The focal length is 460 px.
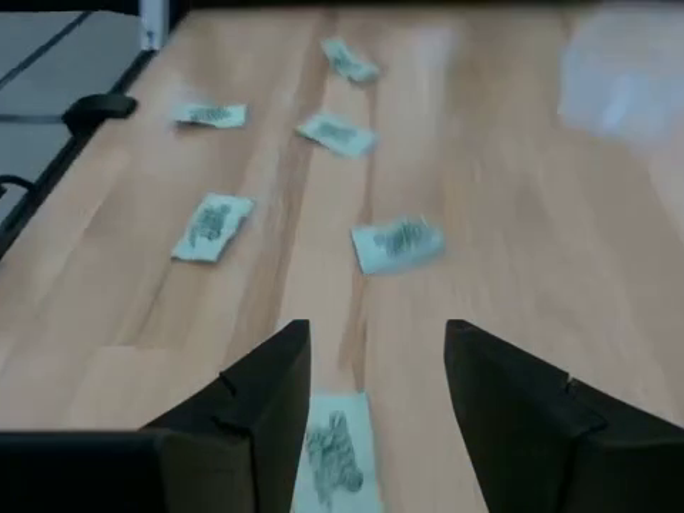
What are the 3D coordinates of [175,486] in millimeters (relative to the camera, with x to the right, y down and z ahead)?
(-14, 19, 37)

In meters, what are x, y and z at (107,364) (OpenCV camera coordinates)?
(-0.120, 0.055, 0.231)

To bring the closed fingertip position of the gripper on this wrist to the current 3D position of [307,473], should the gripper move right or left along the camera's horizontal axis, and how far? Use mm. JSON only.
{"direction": "left", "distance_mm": 23}

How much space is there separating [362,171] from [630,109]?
8.91 inches

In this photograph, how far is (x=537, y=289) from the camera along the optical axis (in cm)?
25.6

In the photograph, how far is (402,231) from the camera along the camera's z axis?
11.30 inches

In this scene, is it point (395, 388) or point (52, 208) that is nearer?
point (395, 388)

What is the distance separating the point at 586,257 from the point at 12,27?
3464mm

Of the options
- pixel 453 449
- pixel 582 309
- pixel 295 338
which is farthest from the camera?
pixel 582 309

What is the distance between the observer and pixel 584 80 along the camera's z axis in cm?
40.4

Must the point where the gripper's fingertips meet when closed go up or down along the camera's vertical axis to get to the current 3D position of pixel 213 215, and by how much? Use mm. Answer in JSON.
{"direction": "up", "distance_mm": 46}

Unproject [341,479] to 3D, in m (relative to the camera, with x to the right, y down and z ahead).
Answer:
(0.000, 0.093, 0.191)

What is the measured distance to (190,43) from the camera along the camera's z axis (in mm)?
486

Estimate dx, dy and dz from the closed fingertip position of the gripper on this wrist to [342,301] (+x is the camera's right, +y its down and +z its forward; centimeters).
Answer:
(-0.8, 0.5, 14.5)

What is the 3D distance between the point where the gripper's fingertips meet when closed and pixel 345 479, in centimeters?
11.0

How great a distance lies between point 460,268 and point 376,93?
8.06 inches

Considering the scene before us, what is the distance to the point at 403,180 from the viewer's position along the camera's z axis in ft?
1.058

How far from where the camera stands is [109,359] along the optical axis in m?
0.232

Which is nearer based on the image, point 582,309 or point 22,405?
point 22,405

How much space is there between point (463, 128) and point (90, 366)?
30.2cm

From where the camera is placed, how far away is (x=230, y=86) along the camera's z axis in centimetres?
41.9

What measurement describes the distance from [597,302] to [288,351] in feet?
0.719

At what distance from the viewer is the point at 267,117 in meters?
0.382

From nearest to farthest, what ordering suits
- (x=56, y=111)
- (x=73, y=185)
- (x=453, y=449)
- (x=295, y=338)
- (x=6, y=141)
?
(x=295, y=338) → (x=453, y=449) → (x=73, y=185) → (x=6, y=141) → (x=56, y=111)

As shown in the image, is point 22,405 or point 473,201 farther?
point 473,201

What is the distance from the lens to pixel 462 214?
29.8cm

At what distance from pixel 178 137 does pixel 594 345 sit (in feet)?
1.055
